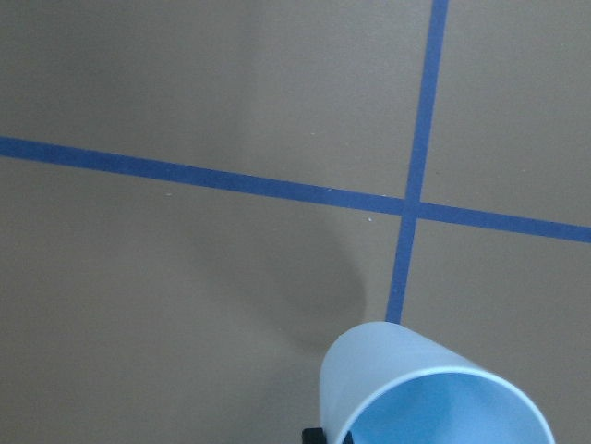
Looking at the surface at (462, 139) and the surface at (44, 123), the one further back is the surface at (462, 139).
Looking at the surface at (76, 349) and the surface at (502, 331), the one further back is the surface at (502, 331).
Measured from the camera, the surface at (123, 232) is 23.4 cm away.
